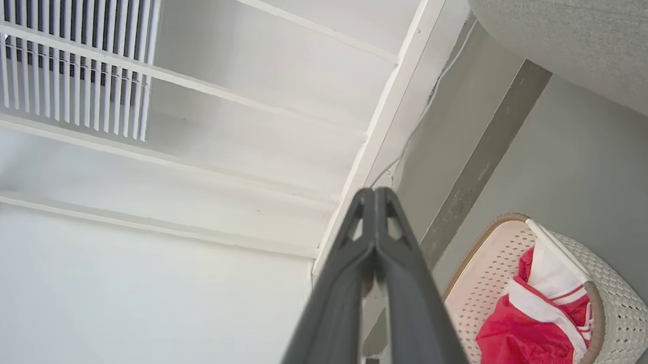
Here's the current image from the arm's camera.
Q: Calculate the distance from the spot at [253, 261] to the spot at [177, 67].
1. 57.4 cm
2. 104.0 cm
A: 1
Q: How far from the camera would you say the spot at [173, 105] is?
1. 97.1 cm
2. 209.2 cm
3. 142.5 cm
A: 1
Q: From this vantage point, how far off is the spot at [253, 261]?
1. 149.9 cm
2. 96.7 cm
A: 2
